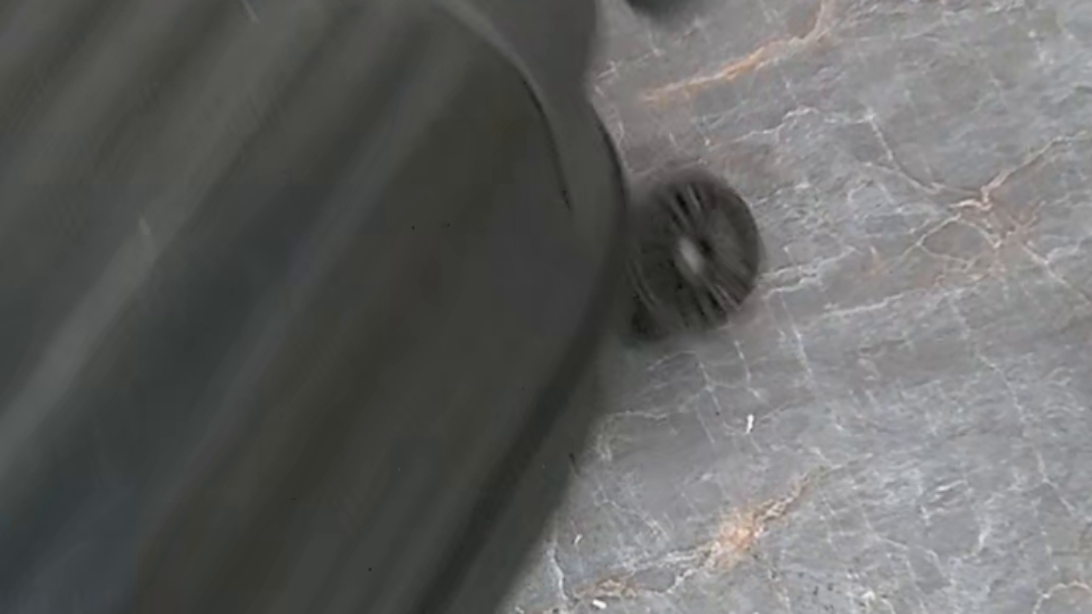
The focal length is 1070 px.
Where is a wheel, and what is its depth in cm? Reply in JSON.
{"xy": [692, 219], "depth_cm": 39.9}
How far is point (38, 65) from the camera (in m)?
0.188
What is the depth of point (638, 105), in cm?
42.4
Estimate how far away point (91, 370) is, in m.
0.168
